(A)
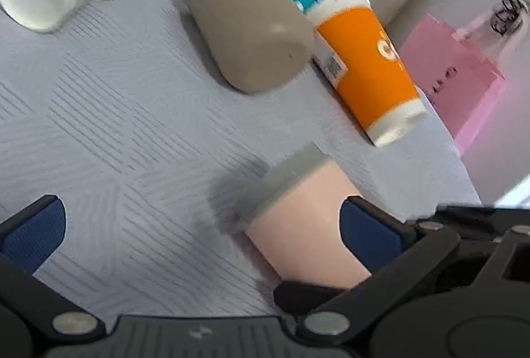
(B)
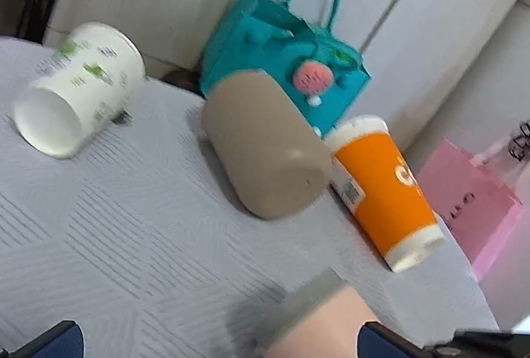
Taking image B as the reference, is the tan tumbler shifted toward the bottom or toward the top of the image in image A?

toward the top

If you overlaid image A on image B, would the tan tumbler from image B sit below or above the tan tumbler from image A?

below

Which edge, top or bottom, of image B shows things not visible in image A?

top

